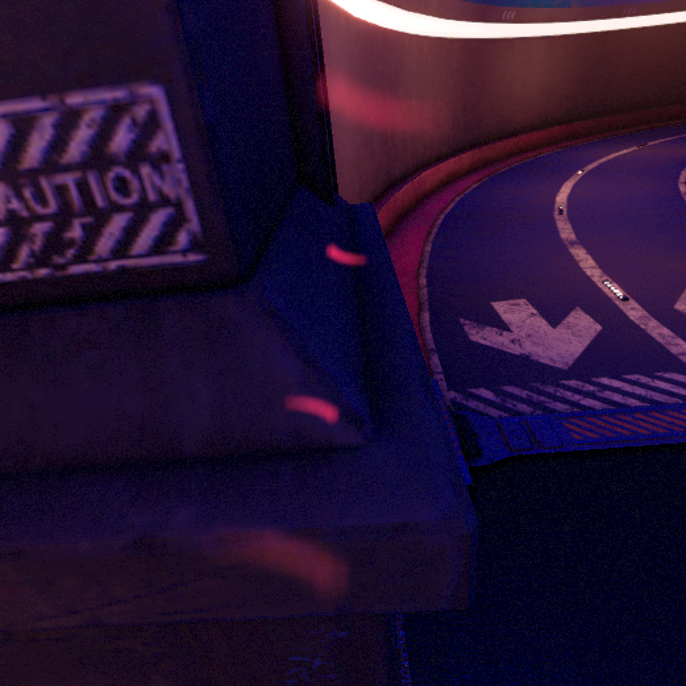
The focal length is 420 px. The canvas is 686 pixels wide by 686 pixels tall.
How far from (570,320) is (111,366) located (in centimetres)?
1071

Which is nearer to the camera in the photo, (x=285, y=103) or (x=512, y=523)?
(x=285, y=103)

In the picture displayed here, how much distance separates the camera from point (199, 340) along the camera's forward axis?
5.27 feet

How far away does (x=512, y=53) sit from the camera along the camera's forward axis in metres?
28.8

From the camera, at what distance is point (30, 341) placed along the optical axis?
5.41 feet

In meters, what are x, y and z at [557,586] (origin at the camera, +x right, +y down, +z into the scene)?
(2.48, 2.81, 5.13)

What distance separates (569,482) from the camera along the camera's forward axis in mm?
6328

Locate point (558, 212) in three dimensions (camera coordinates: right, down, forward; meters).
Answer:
(9.13, -5.59, 17.88)

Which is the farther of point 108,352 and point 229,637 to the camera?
point 229,637

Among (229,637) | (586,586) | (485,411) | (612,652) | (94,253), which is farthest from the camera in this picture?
(485,411)

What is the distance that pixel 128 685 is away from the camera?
237 centimetres

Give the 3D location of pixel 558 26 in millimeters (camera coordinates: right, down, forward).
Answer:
(16285, -23991, 31110)

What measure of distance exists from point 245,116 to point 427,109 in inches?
960

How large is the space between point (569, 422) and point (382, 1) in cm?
1743

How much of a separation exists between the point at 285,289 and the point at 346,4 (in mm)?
16290

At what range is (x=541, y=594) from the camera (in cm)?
507

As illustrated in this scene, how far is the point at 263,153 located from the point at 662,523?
660 cm

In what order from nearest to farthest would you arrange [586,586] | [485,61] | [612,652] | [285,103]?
[285,103], [612,652], [586,586], [485,61]

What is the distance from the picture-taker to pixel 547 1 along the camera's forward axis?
1102 inches

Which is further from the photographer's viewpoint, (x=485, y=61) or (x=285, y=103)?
(x=485, y=61)

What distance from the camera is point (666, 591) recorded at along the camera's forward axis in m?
4.97

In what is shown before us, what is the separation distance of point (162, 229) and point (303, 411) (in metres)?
0.85

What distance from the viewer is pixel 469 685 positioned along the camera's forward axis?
4.42m
